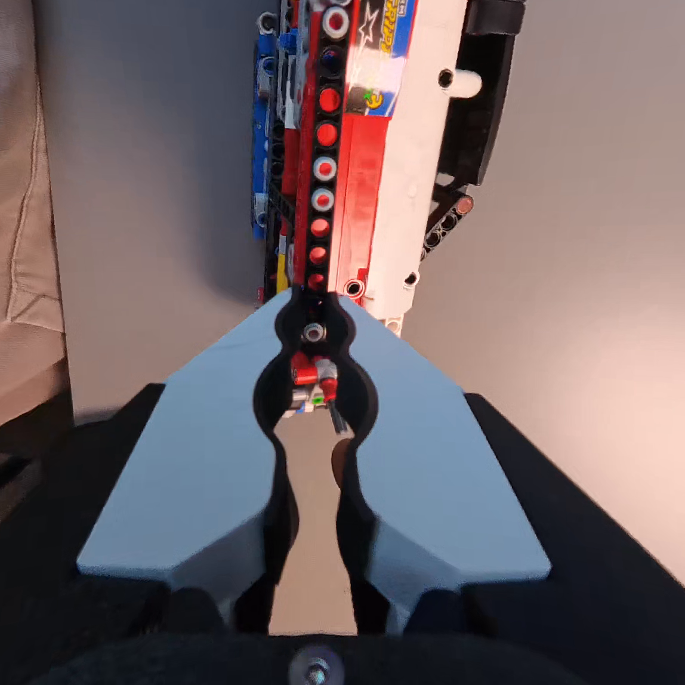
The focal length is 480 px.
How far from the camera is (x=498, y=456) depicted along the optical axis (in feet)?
0.269

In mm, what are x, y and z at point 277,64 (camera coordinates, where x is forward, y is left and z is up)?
(171, 24, 100)

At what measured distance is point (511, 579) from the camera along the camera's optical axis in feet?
0.211

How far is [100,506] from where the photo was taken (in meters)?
0.070

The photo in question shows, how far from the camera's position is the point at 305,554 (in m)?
0.346

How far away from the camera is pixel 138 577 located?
2.42 inches

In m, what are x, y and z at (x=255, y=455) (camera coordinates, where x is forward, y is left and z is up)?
(0.079, 0.015, -0.019)

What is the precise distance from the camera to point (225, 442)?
3.21 inches

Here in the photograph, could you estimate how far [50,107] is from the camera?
254 millimetres

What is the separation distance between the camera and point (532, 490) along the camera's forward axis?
76 mm

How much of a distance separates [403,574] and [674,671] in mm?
32

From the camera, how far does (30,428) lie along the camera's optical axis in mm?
424

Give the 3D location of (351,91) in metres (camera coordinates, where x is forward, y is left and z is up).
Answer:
(0.131, -0.002, 0.068)
